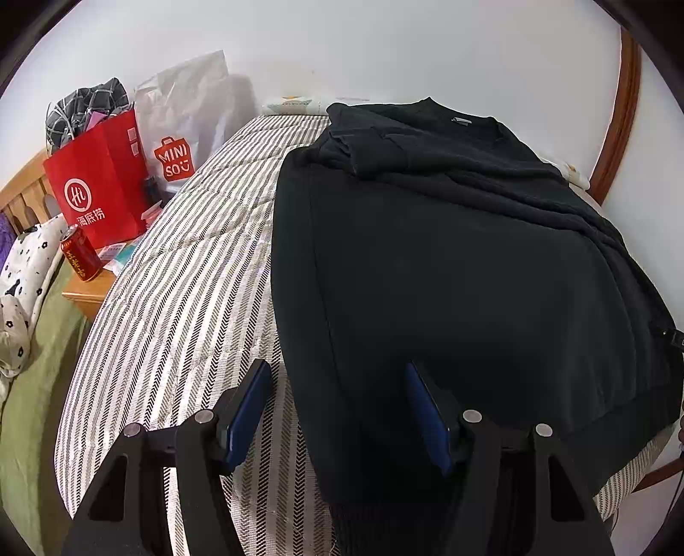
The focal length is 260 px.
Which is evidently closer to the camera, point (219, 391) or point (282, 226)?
point (219, 391)

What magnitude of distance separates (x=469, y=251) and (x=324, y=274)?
0.344 feet

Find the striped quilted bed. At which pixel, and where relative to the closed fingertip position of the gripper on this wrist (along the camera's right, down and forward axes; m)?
(180, 300), offset (-0.094, -0.032, 0.007)

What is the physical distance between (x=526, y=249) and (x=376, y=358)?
0.542 feet

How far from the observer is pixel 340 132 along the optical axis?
9.54 inches

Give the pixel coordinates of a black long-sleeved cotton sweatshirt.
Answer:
(449, 278)

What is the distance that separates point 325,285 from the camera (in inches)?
5.61

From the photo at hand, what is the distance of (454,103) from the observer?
0.41 m

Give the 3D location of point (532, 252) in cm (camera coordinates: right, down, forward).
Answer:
(16.3, -3.5, 17.2)

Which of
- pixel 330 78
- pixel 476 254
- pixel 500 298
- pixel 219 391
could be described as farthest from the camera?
pixel 330 78

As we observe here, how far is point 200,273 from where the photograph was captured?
0.15 m

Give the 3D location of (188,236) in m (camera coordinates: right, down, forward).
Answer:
(-0.114, -0.045, 0.175)

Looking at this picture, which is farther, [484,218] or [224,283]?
[484,218]

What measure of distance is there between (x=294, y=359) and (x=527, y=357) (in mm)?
131

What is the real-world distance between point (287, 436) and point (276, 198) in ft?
0.51

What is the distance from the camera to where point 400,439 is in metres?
0.10

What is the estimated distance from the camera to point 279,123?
0.38 m

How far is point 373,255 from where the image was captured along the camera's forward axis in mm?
158

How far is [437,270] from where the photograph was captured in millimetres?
154
